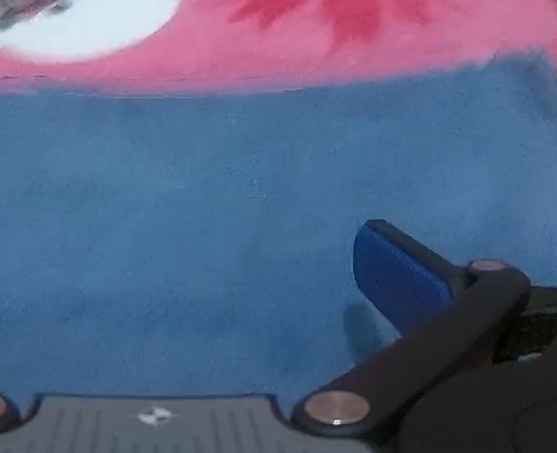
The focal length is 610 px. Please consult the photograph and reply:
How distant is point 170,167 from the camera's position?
210 mm

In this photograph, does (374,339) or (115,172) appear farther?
(115,172)

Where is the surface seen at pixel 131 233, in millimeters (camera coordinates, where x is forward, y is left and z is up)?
(191, 46, -3)

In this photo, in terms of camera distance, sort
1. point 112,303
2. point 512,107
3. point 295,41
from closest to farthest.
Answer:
1. point 112,303
2. point 512,107
3. point 295,41

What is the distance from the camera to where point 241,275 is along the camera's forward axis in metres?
0.185

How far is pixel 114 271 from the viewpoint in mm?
180

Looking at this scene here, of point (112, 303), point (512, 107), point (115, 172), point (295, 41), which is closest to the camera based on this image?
point (112, 303)

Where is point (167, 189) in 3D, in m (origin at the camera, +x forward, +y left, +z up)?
(0.203, 0.037, 0.012)

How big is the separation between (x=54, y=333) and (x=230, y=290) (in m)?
0.052

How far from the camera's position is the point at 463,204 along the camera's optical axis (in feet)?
0.696

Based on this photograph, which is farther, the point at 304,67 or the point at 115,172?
the point at 304,67

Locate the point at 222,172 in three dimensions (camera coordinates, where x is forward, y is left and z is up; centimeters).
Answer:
(21.2, 1.9, 1.9)

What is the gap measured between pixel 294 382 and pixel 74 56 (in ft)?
0.620

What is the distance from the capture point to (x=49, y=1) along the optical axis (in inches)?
12.00

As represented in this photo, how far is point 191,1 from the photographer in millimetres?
309

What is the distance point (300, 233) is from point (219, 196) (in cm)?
3.0

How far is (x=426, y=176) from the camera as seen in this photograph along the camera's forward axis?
221mm

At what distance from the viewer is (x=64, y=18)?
0.293 m

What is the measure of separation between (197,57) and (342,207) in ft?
0.376

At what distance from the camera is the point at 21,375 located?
5.86 inches

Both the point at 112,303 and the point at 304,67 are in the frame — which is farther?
the point at 304,67

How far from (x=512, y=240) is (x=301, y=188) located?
0.076 meters

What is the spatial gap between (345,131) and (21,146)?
0.120 m
